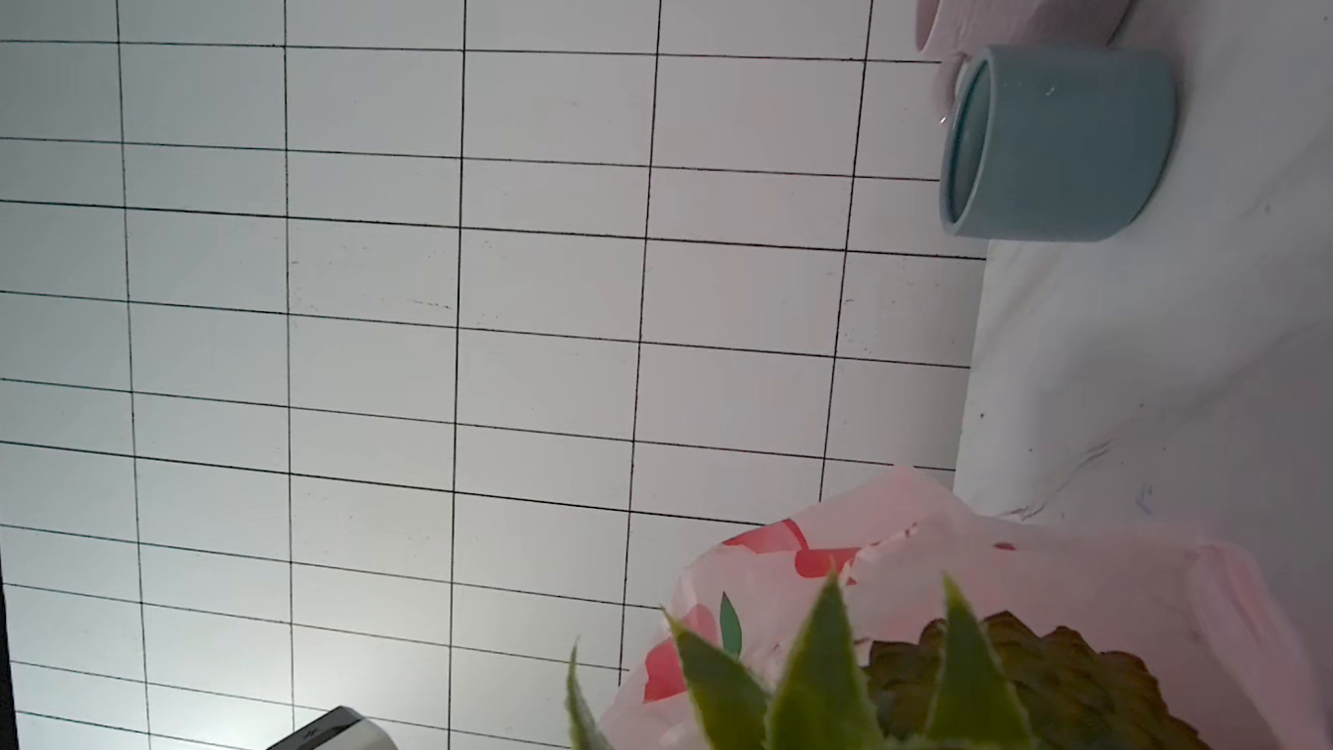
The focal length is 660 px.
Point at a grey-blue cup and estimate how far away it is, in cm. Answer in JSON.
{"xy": [1062, 123], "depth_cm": 27.0}
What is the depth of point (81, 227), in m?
0.627
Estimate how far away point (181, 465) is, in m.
0.644
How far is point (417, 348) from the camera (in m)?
0.600
